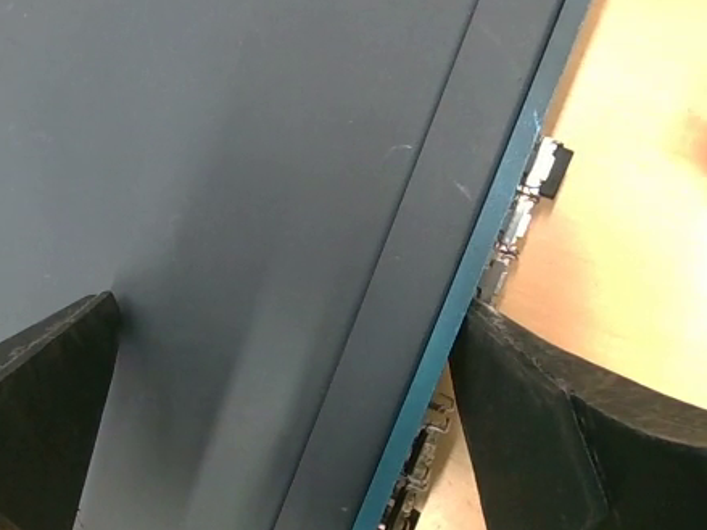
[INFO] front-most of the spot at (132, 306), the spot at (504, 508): the spot at (504, 508)
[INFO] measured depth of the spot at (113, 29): 14.4cm
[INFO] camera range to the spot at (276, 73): 13.5cm
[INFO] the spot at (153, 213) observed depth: 14.3cm
